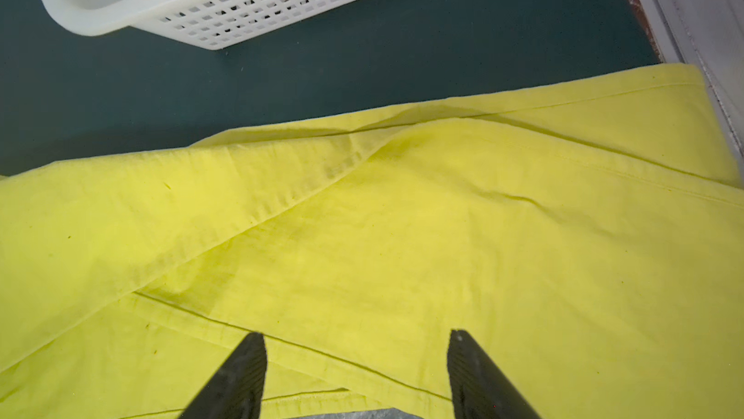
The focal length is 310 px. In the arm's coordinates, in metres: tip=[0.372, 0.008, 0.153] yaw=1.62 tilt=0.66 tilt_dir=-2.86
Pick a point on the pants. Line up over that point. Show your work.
Pants: at (377, 240)
Spot straight below the gripper: (381, 286)
Error right in the image ≈ -0.004 m
Error up in the image ≈ 0.030 m
Image right, in the arm's axes = (cos(yaw), sin(yaw)) = (cos(1.62), sin(1.62)) = (-0.049, 0.999)
Image up, in the arm's axes = (-sin(yaw), cos(yaw)) = (-0.999, -0.049)
Move = error right × image right + error up × image up = -0.004 × (-0.049, 0.999) + 0.030 × (-0.999, -0.049) = (-0.030, -0.005) m
Target = tip + move = (0.372, 0.008) + (-0.030, -0.005) = (0.342, 0.003) m
Length of the move = √((-0.030)² + (-0.005)²) = 0.030 m
Lined up to begin with (within 0.02 m)? 0.030 ≥ 0.02, so no
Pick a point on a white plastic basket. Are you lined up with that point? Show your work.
White plastic basket: at (283, 1)
Spot straight below the gripper: (381, 286)
Error right in the image ≈ -0.068 m
Error up in the image ≈ 0.190 m
Image right, in the arm's axes = (cos(yaw), sin(yaw)) = (cos(1.62), sin(1.62)) = (-0.049, 0.999)
Image up, in the arm's axes = (-sin(yaw), cos(yaw)) = (-0.999, -0.049)
Move = error right × image right + error up × image up = -0.068 × (-0.049, 0.999) + 0.190 × (-0.999, -0.049) = (-0.186, -0.077) m
Target = tip + move = (0.372, 0.008) + (-0.186, -0.077) = (0.186, -0.069) m
Length of the move = √((-0.186)² + (-0.077)²) = 0.201 m
Lined up (within 0.02 m)? 0.201 ≥ 0.02, so no
